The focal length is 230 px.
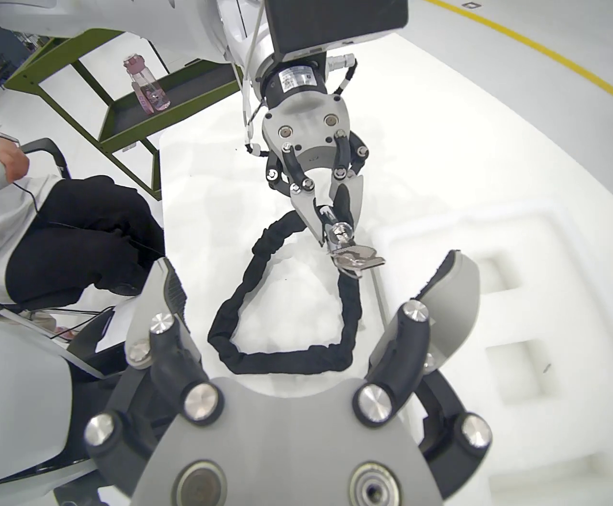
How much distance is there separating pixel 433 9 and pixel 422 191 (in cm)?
253.8

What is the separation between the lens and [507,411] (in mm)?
184

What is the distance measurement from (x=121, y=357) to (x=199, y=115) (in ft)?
2.166

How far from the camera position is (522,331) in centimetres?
20.3

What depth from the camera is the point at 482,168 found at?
30.8 cm

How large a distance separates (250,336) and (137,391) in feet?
0.740

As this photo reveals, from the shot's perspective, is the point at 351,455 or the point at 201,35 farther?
the point at 201,35

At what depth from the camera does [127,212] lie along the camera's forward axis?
2.007 feet

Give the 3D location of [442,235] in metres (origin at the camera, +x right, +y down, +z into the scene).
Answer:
(0.146, -0.019, 0.248)

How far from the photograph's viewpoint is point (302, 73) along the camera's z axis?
188 mm

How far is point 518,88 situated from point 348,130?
68.25 inches

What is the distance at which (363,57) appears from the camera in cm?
46.7

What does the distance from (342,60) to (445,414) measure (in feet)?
0.926

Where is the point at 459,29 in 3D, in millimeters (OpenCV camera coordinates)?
(1127, -1635, 1507)

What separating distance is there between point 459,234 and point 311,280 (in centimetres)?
17.7

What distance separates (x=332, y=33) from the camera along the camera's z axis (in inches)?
4.13

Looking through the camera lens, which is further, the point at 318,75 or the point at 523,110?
the point at 523,110

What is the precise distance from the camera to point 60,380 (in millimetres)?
306

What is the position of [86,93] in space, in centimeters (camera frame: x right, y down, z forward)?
(-255.1, -184.3, 230.4)

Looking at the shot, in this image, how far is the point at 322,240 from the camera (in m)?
0.188

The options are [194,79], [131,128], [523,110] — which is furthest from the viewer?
[523,110]

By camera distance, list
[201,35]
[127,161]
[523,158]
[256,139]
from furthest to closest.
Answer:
[127,161], [256,139], [523,158], [201,35]

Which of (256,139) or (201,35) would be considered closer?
(201,35)
